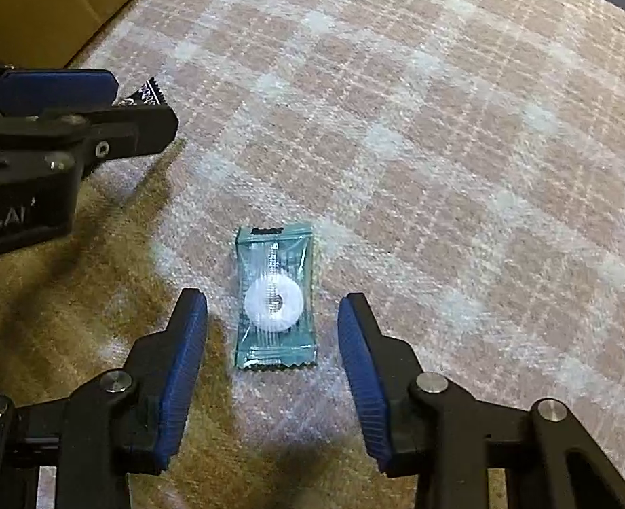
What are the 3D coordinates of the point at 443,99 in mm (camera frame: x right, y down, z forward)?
(49, -55, 140)

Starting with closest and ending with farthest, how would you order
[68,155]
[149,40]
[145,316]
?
[68,155] → [145,316] → [149,40]

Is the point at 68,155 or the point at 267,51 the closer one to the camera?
the point at 68,155

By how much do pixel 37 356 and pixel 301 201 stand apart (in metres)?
0.12

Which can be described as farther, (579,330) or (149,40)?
(149,40)

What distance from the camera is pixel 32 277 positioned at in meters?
0.14

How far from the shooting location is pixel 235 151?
146mm

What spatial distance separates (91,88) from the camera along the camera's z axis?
0.14 metres

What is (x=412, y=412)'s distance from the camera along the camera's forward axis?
2.97 inches

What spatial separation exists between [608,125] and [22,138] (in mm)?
196

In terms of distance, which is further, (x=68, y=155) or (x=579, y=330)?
(x=579, y=330)

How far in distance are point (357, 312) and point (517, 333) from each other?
5.8 centimetres

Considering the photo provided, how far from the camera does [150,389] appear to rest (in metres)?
0.07

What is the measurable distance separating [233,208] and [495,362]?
0.10m

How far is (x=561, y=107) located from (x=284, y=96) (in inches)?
4.29

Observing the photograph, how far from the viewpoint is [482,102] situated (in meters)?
0.14

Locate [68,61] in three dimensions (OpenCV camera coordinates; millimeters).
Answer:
(-123, -95, 168)

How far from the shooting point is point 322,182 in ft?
0.46

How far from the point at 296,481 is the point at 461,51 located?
16.4 centimetres

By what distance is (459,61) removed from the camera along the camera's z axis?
0.468ft

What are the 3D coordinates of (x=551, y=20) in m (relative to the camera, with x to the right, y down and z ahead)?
(0.109, -0.097, 0.141)

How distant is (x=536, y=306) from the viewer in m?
0.12

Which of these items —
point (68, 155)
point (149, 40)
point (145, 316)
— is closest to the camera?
point (68, 155)
